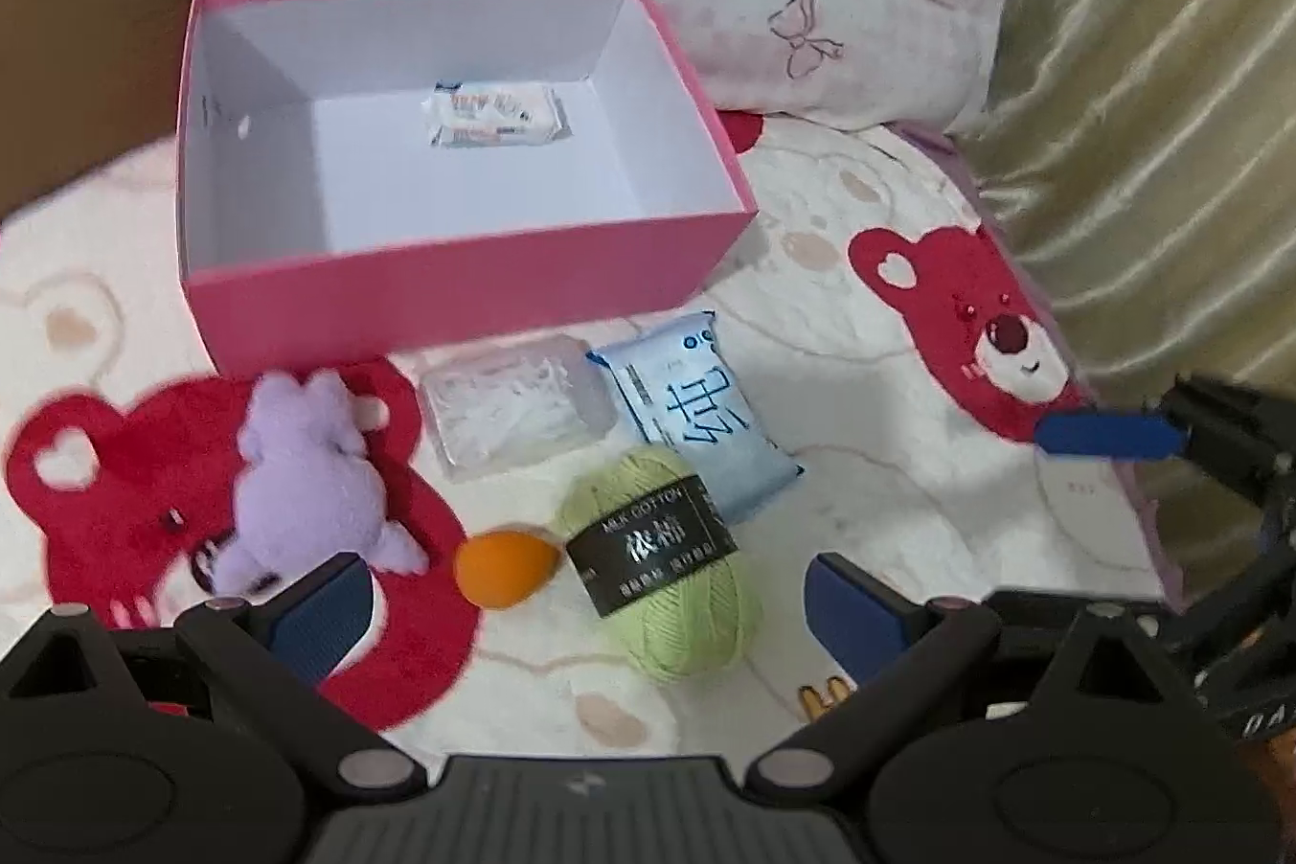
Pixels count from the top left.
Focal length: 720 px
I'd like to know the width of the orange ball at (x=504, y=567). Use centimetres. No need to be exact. My estimate is 4 centimetres.
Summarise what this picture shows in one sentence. A gripper reaches over a bear-patterned blanket holding a purple plush toy, an orange egg-shaped object, green yarn, a clear container, a light blue packet and an open pink box with a small packet inside.
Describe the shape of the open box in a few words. Rectangular with an open top
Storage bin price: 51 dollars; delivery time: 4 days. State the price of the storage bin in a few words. 51 dollars
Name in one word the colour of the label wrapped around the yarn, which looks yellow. Black
